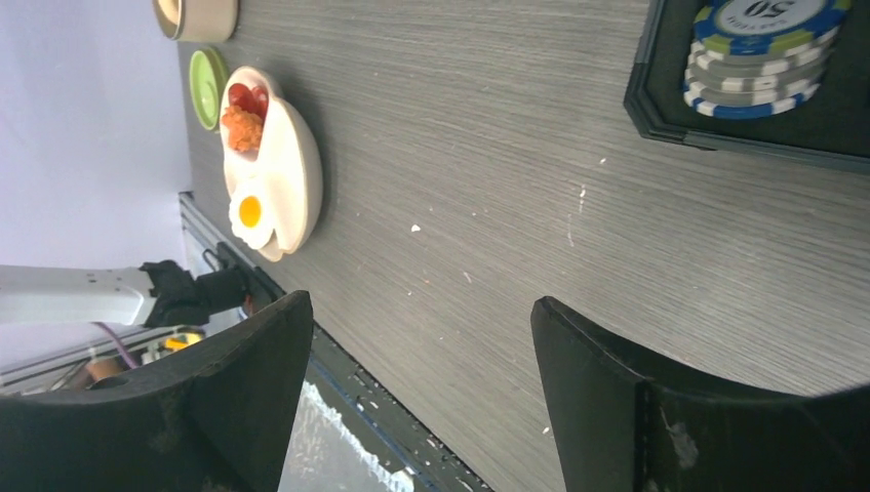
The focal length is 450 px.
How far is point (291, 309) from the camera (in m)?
0.128
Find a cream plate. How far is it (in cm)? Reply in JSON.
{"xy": [282, 168], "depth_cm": 47.2}
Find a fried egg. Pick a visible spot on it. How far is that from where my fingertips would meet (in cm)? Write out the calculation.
Where the fingertips would meet: at (420, 305), depth ≈ 14.9 cm
Fried egg: at (251, 220), depth ≈ 53.9 cm
Forward = object depth − fingertip depth = 53.9 − 14.9 = 39.0 cm
Right of the fingertips ≈ -21.3 cm
Down from the fingertips ≈ -5.5 cm
Distance = √(forward² + right² + down²) = √(39.0² + (-21.3)² + (-5.5)²) = 44.8 cm
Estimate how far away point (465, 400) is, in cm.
37.8
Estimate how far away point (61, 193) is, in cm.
74.1
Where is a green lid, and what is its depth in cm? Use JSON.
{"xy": [209, 76], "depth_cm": 59.9}
